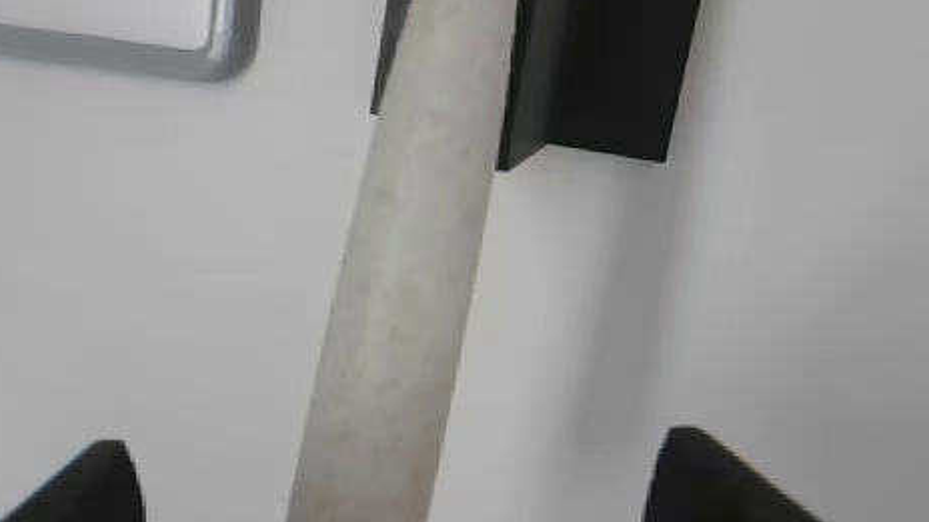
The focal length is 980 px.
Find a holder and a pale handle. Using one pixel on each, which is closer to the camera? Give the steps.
Holder: pixel (611, 7), depth ~ 24.0 cm
Pale handle: pixel (391, 307), depth ~ 12.5 cm
Comparison: 12.5 < 24.0
Closer to the camera: pale handle
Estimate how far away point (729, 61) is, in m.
0.24
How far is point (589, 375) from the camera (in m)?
0.27
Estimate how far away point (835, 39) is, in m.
0.23
